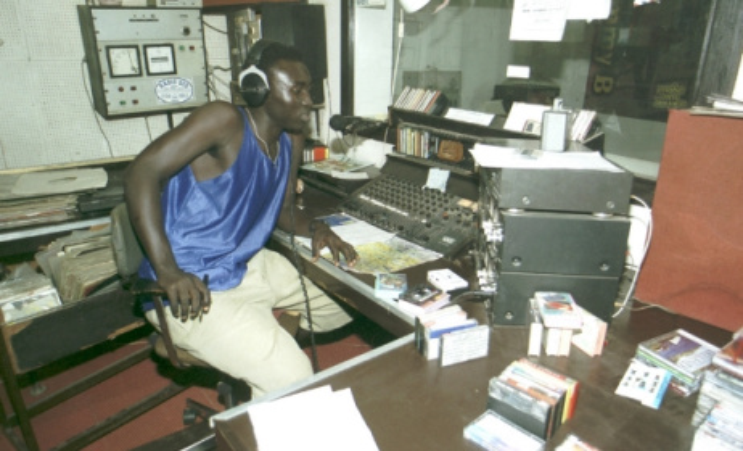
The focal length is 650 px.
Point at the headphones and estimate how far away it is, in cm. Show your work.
Position in the image: (254, 76)
Edges: (251, 107), (259, 41)
Apparent size = sqrt((259 - 251)^2 + (107 - 41)^2) = 66 px
Physical size: about 19.4 cm
Distance = focal length * physical size / apparent size = 650 * 19.4 / 66 = 191.1 cm
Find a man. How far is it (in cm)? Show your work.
Position in the image: (232, 226)
Edges: (254, 393), (258, 45)
Apparent size = sqrt((258 - 254)^2 + (393 - 45)^2) = 348 px
Physical size: about 101.2 cm
Distance = focal length * physical size / apparent size = 650 * 101.2 / 348 = 189.0 cm
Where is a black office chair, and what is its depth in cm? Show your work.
Position in the image: (156, 293)
Edges: (111, 211), (214, 413)
Apparent size = sqrt((214 - 111)^2 + (413 - 211)^2) = 227 px
Physical size: about 65.2 cm
Distance = focal length * physical size / apparent size = 650 * 65.2 / 227 = 186.7 cm
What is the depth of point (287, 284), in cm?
213.0
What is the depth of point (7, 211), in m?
2.228
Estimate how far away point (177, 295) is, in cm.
175.0
